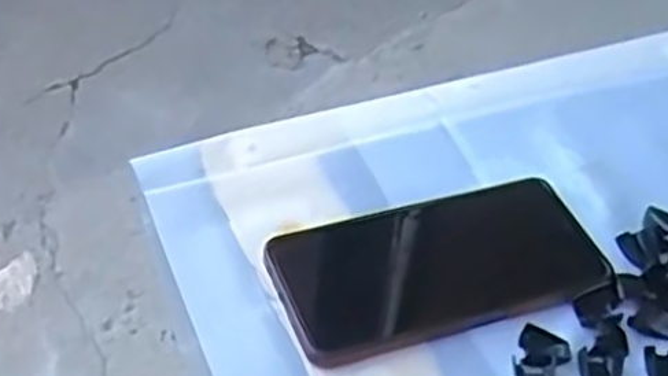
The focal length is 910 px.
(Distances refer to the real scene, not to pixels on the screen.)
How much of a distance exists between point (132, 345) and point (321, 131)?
1.739ft

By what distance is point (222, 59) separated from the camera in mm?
1290

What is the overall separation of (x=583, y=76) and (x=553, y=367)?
0.737ft

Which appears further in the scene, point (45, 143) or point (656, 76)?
point (45, 143)

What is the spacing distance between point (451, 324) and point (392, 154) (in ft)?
0.38

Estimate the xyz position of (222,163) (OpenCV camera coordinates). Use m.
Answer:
(-0.062, -0.013, 0.505)

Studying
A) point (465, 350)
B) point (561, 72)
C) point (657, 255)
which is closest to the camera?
point (465, 350)

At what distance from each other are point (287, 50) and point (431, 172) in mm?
832

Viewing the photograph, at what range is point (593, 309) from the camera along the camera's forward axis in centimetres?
45.6

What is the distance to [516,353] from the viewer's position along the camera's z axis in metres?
0.43

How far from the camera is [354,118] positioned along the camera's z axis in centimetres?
54.0

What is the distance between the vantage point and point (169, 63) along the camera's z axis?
1267 mm

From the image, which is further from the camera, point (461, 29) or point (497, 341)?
point (461, 29)

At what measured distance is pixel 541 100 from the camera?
0.56 meters

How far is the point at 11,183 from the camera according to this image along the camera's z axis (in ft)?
3.55

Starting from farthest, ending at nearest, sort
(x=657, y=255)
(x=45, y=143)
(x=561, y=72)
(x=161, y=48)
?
(x=161, y=48) → (x=45, y=143) → (x=561, y=72) → (x=657, y=255)

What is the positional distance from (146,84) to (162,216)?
801mm

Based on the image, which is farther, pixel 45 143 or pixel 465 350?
pixel 45 143

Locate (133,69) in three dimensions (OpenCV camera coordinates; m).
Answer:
(-0.278, -0.164, 1.258)

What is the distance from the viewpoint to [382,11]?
1.38 meters

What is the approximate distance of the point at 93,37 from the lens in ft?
4.16

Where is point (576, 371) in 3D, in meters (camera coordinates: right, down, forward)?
(0.113, 0.086, 0.430)

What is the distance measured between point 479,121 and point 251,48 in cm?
79.9
